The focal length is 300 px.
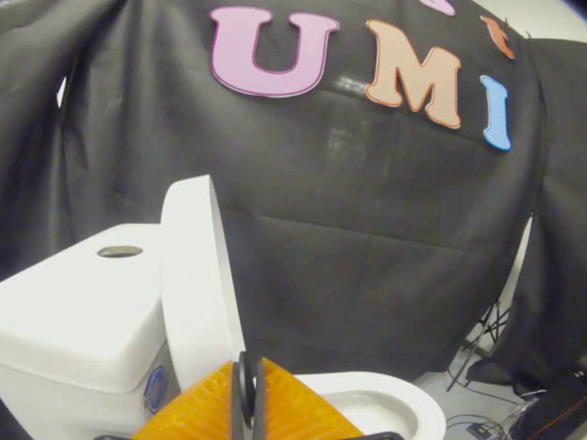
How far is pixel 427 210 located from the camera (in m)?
0.792

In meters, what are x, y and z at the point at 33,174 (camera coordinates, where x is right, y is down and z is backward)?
(-0.486, -0.120, -0.417)

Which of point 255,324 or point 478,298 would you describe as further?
point 478,298

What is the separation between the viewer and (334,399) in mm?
435

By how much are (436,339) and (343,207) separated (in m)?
0.630

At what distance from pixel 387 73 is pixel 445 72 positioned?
22.7cm

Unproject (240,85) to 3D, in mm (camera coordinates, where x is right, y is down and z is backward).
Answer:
(-113, -375, -657)

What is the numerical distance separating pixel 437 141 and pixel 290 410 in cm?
87.1

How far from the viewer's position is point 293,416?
8.6 centimetres

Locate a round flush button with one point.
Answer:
(119, 251)

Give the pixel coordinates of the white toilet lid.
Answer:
[197,275]

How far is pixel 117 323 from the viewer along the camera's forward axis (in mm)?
128

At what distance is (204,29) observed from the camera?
615 millimetres

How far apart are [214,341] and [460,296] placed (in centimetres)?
96.3

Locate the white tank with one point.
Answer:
[65, 321]

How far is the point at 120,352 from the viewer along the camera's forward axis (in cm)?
11.0

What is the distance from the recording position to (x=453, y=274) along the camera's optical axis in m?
0.831

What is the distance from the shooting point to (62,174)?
1.562ft

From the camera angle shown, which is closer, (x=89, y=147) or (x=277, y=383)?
(x=277, y=383)

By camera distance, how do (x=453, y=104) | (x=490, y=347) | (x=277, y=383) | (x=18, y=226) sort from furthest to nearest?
(x=490, y=347) → (x=453, y=104) → (x=18, y=226) → (x=277, y=383)
